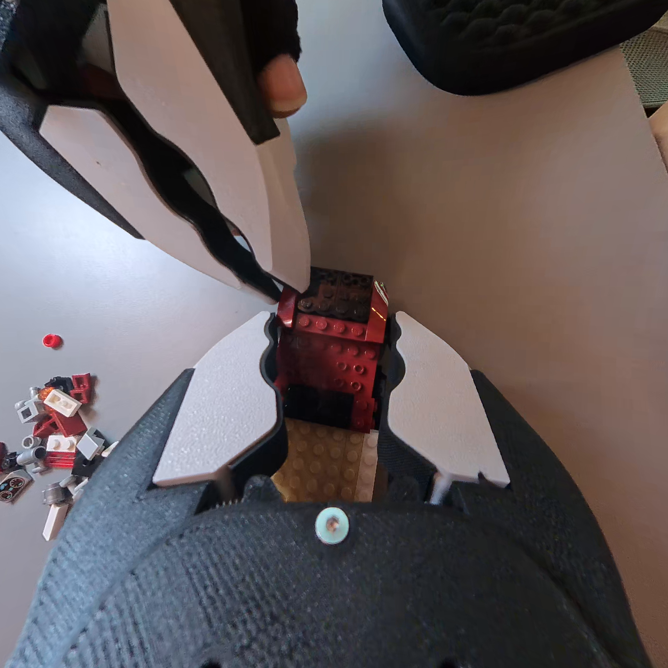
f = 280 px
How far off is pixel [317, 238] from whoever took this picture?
0.172 metres
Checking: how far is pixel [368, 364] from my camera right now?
0.130 metres
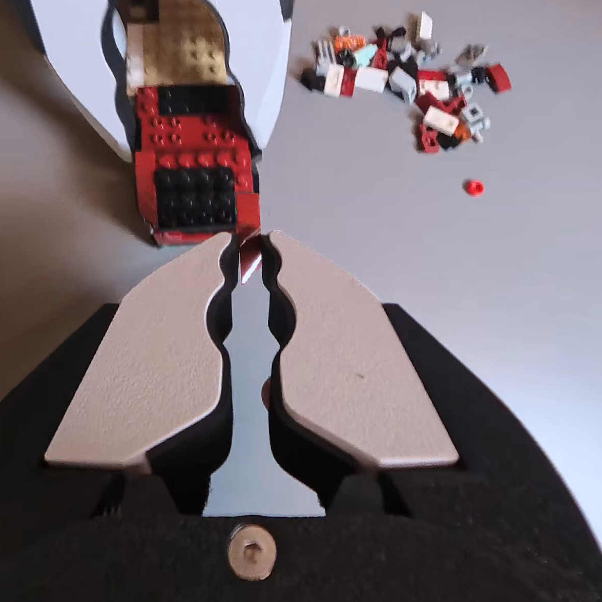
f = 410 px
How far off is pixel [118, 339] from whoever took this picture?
0.083 metres
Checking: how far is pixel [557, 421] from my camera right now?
0.216 metres
